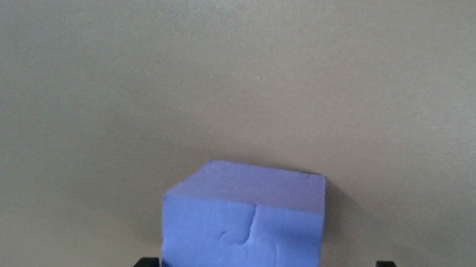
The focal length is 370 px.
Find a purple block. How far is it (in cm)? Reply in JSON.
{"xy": [243, 224], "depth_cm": 12.9}
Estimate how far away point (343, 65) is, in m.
0.180
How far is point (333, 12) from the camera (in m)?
0.176
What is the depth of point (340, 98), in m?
0.182
